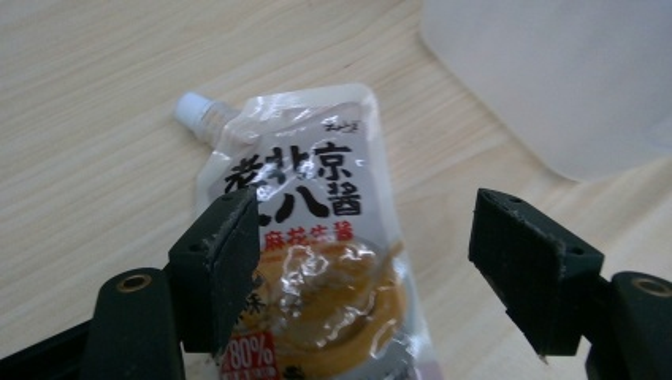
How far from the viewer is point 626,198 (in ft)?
0.566

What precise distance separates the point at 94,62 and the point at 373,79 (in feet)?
0.530

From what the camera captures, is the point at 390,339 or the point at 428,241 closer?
the point at 390,339

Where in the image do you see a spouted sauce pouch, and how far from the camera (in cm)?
(308, 238), 14.7 cm

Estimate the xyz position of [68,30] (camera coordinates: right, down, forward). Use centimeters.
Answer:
(-16.2, -9.7, 20.7)

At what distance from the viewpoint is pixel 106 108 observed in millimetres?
186

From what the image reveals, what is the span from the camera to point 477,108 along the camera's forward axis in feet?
0.619

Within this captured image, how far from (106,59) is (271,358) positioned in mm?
190

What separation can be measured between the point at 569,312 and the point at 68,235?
0.639 feet

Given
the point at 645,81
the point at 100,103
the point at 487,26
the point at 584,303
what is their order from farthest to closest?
the point at 100,103, the point at 487,26, the point at 645,81, the point at 584,303

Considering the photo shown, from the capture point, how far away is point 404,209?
0.549 ft

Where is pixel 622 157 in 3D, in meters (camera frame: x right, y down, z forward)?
(0.120, -0.014, 0.144)

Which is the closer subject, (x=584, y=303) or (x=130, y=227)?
(x=584, y=303)

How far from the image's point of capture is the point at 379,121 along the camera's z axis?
0.180 metres

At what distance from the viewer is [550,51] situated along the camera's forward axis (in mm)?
141

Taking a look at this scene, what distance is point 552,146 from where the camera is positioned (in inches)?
6.53

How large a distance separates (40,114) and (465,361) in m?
0.245

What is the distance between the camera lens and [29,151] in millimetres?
175
